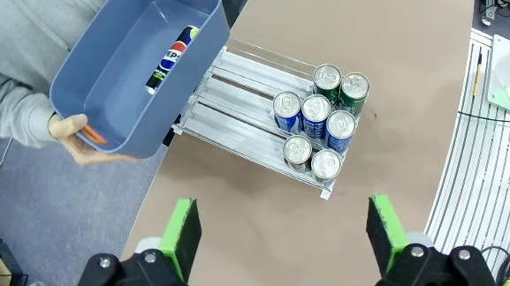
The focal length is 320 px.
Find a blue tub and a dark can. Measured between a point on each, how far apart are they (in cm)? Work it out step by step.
Blue tub: pixel (99, 83), depth ≈ 53.4 cm
Dark can: pixel (340, 124), depth ≈ 54.2 cm
Gap in the image plane ≈ 45.4 cm
Depth gap = 54.2 - 53.4 = 0.8 cm
Total distance = √(gap in the image plane² + depth gap²) = √(45.4² + 0.8²) = 45.4 cm
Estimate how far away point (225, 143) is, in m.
0.690
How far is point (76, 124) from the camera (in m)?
0.386
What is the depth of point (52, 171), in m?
1.633
